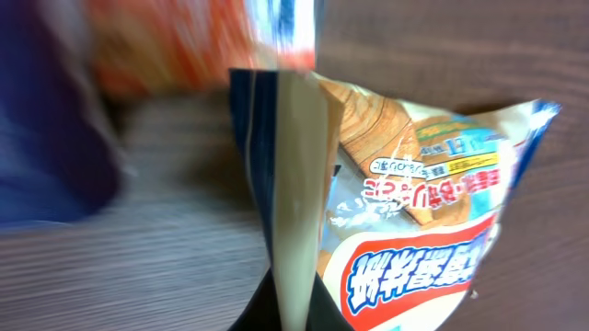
what is distance of point (372, 17) to the camera
A: 277 mm B: 141 mm C: 37 mm D: 72 mm
Answer: B: 141 mm
camera to point (502, 124) distance pls
A: 118 mm B: 168 mm
Answer: B: 168 mm
Let me check the distance from point (502, 124) to point (104, 292).
A: 165 mm B: 232 mm C: 327 mm
Answer: B: 232 mm
Estimate, in the real 3D scene, the distance from point (181, 154) to point (422, 24).
A: 294 mm B: 136 mm C: 29 mm D: 62 mm
Answer: B: 136 mm
What is the direct line distance between point (63, 271) and point (372, 17)?
A: 189 mm B: 114 mm
Answer: A: 189 mm
depth of point (181, 154)
A: 71 mm B: 136 mm
Answer: B: 136 mm
